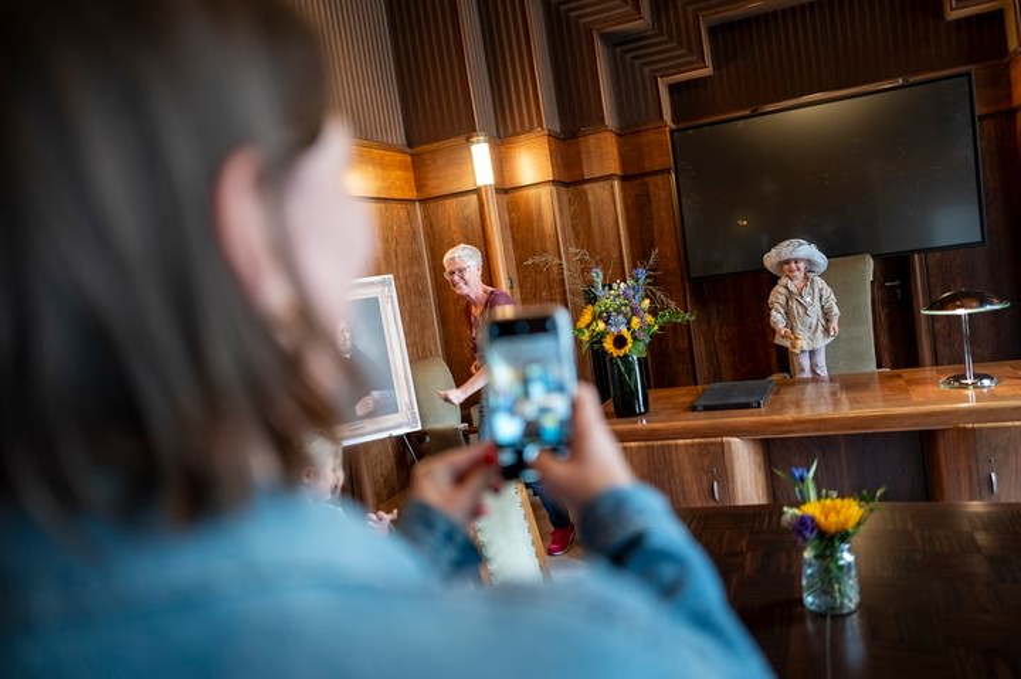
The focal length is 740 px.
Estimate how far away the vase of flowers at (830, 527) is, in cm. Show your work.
Endpoints: (816, 458), (815, 614)
Real span ≈ 29.1 cm
Span in pixels = sqrt((816 - 815)^2 + (614 - 458)^2) = 156 px
Distance from the camera = focal length * real span / span in pixels = 740 * 29.1 / 156 = 138.0 cm
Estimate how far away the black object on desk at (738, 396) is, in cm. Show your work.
Endpoints: (696, 399), (772, 391)
Real span ≈ 32.5 cm
Span in pixels = sqrt((772 - 696)^2 + (399 - 391)^2) = 76 px
Distance from the camera = focal length * real span / span in pixels = 740 * 32.5 / 76 = 316.4 cm
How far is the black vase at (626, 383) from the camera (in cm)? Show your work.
Endpoints: (626, 355), (633, 417)
Real span ≈ 26.7 cm
Span in pixels = sqrt((633 - 626)^2 + (417 - 355)^2) = 62 px
Distance from the camera = focal length * real span / span in pixels = 740 * 26.7 / 62 = 318.7 cm
